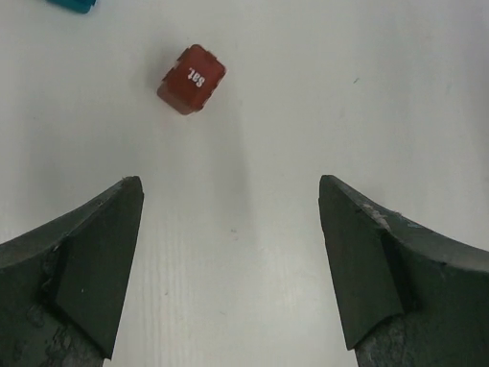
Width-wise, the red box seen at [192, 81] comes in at 2.9 cm.
